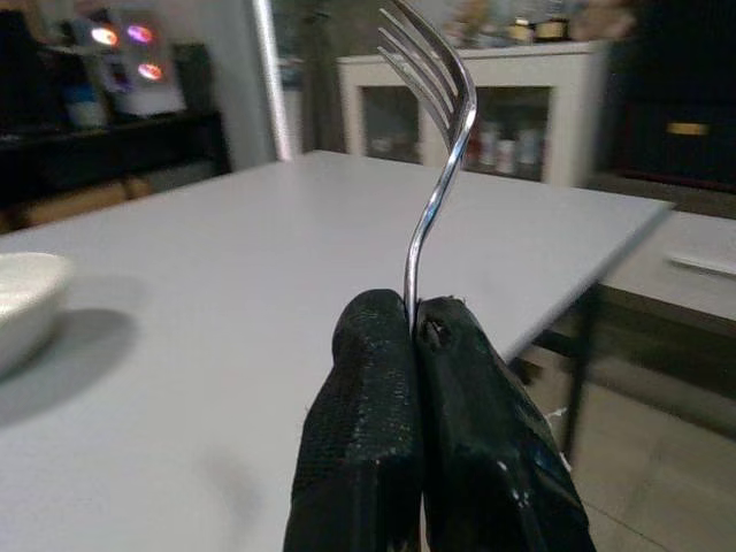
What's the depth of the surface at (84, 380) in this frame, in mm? 349 mm
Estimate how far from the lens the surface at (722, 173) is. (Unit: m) 0.859 m
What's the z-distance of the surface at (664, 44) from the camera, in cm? 85.7 cm
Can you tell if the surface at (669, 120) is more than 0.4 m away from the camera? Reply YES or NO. YES
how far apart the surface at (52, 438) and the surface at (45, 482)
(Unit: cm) 3.9 cm
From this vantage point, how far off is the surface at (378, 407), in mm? 61 mm
